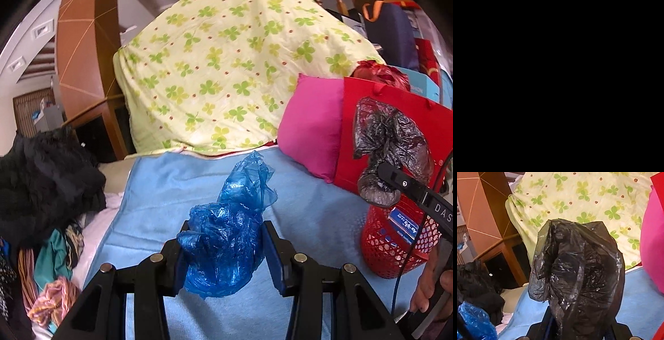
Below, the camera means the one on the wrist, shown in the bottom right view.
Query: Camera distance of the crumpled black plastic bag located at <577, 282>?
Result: 8.4 cm.
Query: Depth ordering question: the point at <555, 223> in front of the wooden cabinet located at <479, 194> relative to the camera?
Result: Yes.
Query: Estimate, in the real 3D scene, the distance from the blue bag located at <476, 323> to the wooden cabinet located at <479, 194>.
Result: 122.2 cm.
